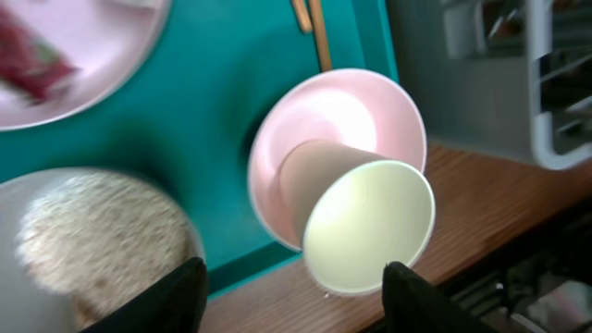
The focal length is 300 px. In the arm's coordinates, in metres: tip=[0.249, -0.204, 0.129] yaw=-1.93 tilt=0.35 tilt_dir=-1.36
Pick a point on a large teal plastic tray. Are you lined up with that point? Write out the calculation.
Large teal plastic tray: at (169, 130)
Where the gripper would land: (253, 189)
Gap right in the picture: about -0.046 m
Gap up in the picture: about 0.029 m
Picture right, in the arm's axes = (cos(yaw), sin(yaw)) = (cos(-1.93), sin(-1.93)) = (-0.352, -0.936)
Picture up, in the arm's axes = (-sin(yaw), cos(yaw)) = (0.936, -0.352)
Move = gap right * picture right + gap up * picture up = -0.046 * (-0.352, -0.936) + 0.029 * (0.936, -0.352) = (0.043, 0.033) m
New position = tip + move = (0.249, -0.204) + (0.043, 0.033) = (0.292, -0.171) m
Distance to move = sqrt(0.043^2 + 0.033^2) = 0.054 m
Lined up (within 0.02 m)? 0.054 >= 0.02, so no
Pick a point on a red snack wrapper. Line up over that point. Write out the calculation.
Red snack wrapper: at (35, 69)
Where the gripper would land: (253, 189)
Gap right in the picture: about -0.104 m
Gap up in the picture: about 0.064 m
Picture right, in the arm's axes = (cos(yaw), sin(yaw)) = (cos(-1.93), sin(-1.93)) = (-0.352, -0.936)
Picture up, in the arm's axes = (-sin(yaw), cos(yaw)) = (0.936, -0.352)
Move = gap right * picture right + gap up * picture up = -0.104 * (-0.352, -0.936) + 0.064 * (0.936, -0.352) = (0.097, 0.075) m
New position = tip + move = (0.249, -0.204) + (0.097, 0.075) = (0.346, -0.129) m
Distance to move = sqrt(0.097^2 + 0.075^2) = 0.123 m
Lined up before the move (within 0.02 m)? 0.123 >= 0.02, so no
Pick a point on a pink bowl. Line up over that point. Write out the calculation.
Pink bowl: at (348, 107)
Where the gripper would land: (253, 189)
Gap right in the picture: about 0.068 m
Gap up in the picture: about 0.044 m
Picture right, in the arm's axes = (cos(yaw), sin(yaw)) = (cos(-1.93), sin(-1.93)) = (-0.352, -0.936)
Picture up, in the arm's axes = (-sin(yaw), cos(yaw)) = (0.936, -0.352)
Move = gap right * picture right + gap up * picture up = 0.068 * (-0.352, -0.936) + 0.044 * (0.936, -0.352) = (0.017, -0.079) m
New position = tip + move = (0.249, -0.204) + (0.017, -0.079) = (0.266, -0.283) m
Distance to move = sqrt(0.017^2 + (-0.079)^2) = 0.081 m
Lined up before the move (within 0.02 m)? 0.081 >= 0.02, so no
